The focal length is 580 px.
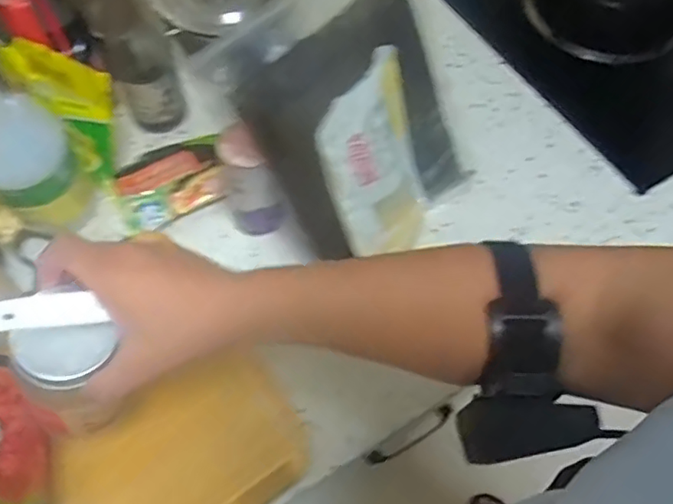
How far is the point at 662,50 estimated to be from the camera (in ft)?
2.563

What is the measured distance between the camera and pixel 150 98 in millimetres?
650

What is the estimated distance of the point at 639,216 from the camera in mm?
683

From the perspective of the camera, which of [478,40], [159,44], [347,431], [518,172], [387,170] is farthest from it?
[478,40]

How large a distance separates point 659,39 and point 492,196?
313 mm

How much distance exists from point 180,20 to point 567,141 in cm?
49.6

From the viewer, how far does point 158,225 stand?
632mm

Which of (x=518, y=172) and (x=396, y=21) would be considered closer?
(x=396, y=21)

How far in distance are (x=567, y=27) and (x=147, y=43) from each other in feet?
1.832

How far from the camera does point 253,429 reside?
1.663 feet

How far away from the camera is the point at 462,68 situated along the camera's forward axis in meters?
0.786

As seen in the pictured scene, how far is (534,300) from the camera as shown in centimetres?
31.1

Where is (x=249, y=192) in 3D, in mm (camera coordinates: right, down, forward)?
(-86, -59, 562)

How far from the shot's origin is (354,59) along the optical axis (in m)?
0.537

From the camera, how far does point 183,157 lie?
654 mm

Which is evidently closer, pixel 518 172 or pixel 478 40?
pixel 518 172

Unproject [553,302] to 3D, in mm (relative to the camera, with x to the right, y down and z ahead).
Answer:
(114, 26, 308)

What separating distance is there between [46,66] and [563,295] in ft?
1.719

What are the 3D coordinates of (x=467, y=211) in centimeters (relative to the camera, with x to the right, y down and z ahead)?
(15.2, -4.7, 67.7)

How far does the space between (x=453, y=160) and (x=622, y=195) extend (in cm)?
21.3

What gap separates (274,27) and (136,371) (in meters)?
0.482

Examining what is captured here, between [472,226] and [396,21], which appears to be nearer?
[396,21]

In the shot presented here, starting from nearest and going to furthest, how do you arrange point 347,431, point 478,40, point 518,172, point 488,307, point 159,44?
1. point 488,307
2. point 347,431
3. point 159,44
4. point 518,172
5. point 478,40
